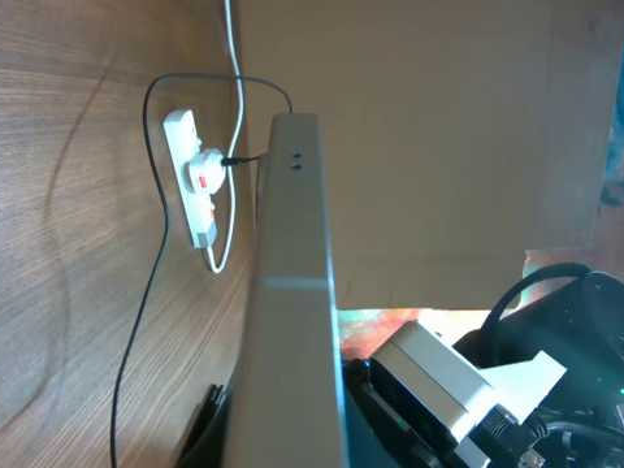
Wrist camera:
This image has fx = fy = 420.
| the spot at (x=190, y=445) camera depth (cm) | 61.1 |
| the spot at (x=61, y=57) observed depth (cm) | 33.3 |
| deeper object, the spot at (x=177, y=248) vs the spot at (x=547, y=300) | spot at (x=177, y=248) |
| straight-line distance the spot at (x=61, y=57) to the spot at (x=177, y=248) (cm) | 28.4 |
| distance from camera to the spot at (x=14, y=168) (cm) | 28.5 |
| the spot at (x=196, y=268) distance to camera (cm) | 63.6 |
